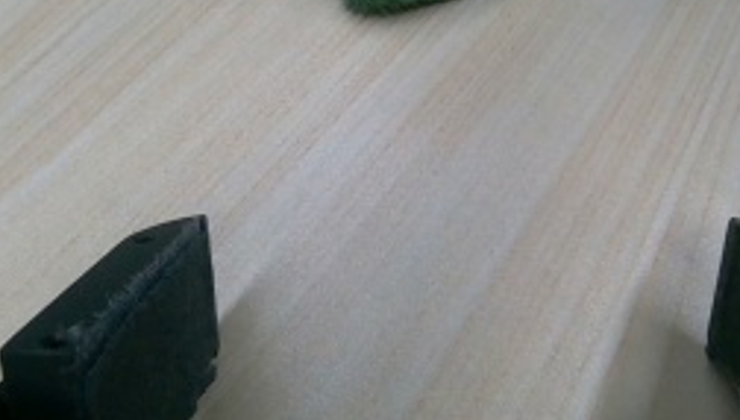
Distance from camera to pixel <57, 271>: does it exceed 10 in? No
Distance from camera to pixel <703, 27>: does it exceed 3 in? Yes
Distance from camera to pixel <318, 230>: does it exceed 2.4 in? Yes
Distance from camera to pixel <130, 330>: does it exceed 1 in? Yes
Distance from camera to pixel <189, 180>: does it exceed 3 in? Yes
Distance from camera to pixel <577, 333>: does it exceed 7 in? No
